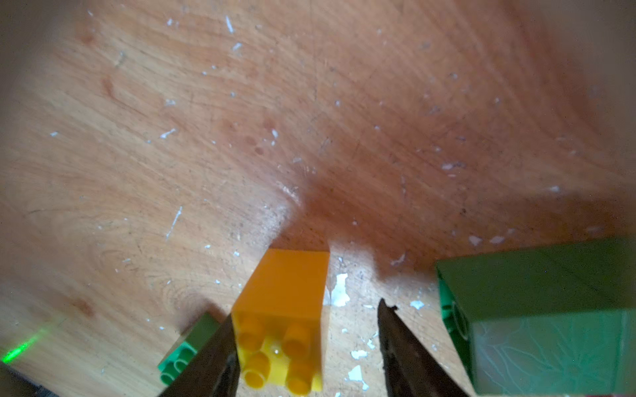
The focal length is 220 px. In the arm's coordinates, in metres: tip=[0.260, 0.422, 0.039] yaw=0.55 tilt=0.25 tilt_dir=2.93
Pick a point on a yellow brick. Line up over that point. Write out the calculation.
Yellow brick: pixel (280, 330)
Where the gripper would land: (313, 321)
Gap right in the picture ≈ -0.008 m
Gap up in the picture ≈ 0.012 m, ignoring height (the point only appears below the landing spot because of the viewpoint)
Picture right, in the arm's axes = (cos(yaw), sin(yaw)) = (cos(0.55), sin(0.55)) = (0.853, 0.523)
Picture up, in the arm's axes = (-sin(yaw), cos(yaw)) = (-0.523, 0.853)
Move = gap right × picture right + gap up × picture up = -0.008 × (0.853, 0.523) + 0.012 × (-0.523, 0.853) = (-0.013, 0.006) m
New position = tip + move = (0.260, 0.422) + (-0.013, 0.006) = (0.247, 0.428) m
Distance to move = √((-0.013)² + 0.006²) = 0.014 m
Lined up already (within 0.02 m)? 0.014 < 0.02, so yes
